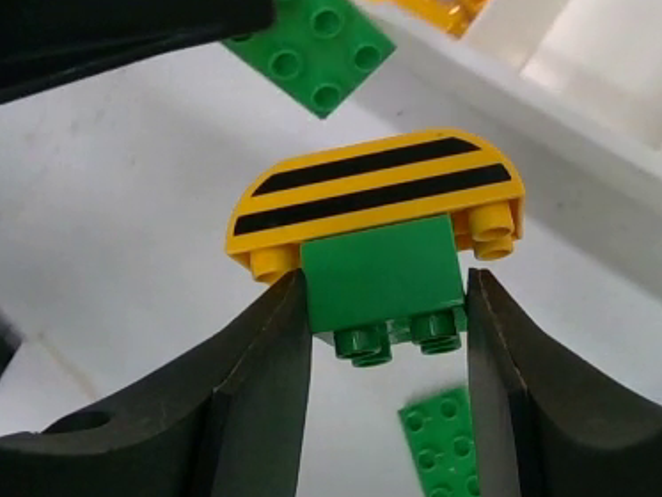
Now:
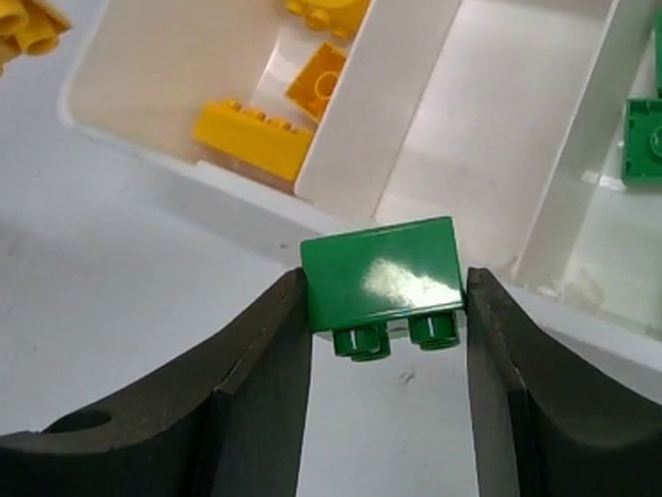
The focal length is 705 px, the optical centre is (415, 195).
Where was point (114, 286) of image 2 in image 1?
[226, 119]
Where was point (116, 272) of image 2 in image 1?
[230, 106]
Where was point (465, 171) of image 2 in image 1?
[595, 79]
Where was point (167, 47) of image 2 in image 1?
out of view
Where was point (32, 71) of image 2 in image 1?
out of view
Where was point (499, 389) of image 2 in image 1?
on the gripper
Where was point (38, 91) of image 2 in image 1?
out of view
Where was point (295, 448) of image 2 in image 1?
on the gripper
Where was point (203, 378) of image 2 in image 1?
on the gripper
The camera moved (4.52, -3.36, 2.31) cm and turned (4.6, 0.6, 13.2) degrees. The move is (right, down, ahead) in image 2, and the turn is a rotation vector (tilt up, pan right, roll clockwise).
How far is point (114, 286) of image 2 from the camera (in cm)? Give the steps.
Match in image 1: (226, 119)
Lens distortion: small
With the camera's turn undone = (226, 119) rotated by (-4.6, -0.6, -13.2) degrees = (213, 221)
Disparity in x = 213 - 114 = 99 px
Pixels from centre = 213 - 415 = -202 px
Depth = (focal length · move right - pixels from centre · move ahead) / disparity = (705 · 4.52 - (-202) · 2.31) / 99 = (3186.6 - (-466.62)) / 99 = 3653.22 / 99 = 36.9 cm
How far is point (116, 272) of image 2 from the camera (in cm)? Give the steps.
Match in image 1: (230, 106)
Lens distortion: small
With the camera's turn undone = (230, 106) rotated by (-4.6, -0.6, -13.2) degrees = (214, 208)
Disparity in x = 214 - 116 = 98 px
Pixels from centre = 214 - 415 = -201 px
Depth = (focal length · move right - pixels from centre · move ahead) / disparity = (705 · 4.52 - (-201) · 2.31) / 98 = (3186.6 - (-464.31)) / 98 = 3650.91 / 98 = 37.3 cm
